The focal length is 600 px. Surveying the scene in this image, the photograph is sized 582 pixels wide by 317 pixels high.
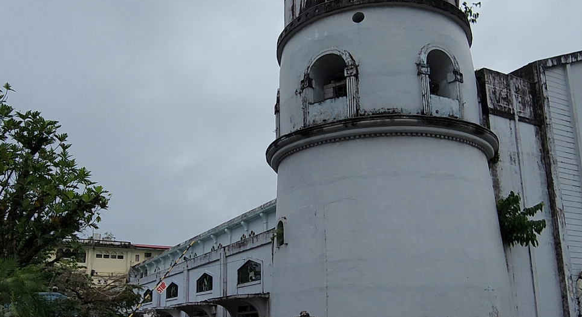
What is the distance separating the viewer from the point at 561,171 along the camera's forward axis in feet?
62.1

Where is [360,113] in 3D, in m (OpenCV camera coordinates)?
(1.73, -1.12, 15.06)

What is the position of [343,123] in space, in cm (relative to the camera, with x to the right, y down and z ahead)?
(127, -85, 1464)

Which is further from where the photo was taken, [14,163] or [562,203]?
[562,203]

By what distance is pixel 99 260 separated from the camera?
6347 cm

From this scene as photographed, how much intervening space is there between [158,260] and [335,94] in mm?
31344

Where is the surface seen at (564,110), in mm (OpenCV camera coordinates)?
(8914, -1556, 19953)

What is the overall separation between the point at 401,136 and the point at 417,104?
1.06 meters

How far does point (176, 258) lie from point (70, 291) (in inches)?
849

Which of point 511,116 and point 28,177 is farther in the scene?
point 511,116

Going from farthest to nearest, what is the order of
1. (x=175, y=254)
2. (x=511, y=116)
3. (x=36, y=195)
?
(x=175, y=254) > (x=511, y=116) > (x=36, y=195)

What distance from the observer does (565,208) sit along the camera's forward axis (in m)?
18.5

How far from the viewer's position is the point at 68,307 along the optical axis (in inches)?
482

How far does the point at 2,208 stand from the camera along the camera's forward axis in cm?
1253

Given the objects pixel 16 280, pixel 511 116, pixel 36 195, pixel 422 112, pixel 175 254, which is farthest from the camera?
pixel 175 254

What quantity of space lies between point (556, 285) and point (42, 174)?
1415 centimetres

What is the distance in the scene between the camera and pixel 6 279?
10630mm

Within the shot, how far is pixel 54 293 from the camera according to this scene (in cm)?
1442

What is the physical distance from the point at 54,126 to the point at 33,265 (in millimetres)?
3223

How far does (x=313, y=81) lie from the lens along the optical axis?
16.2 metres

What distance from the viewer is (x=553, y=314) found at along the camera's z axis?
16952mm

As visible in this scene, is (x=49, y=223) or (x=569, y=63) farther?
(x=569, y=63)

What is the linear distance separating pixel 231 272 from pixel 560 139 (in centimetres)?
1524
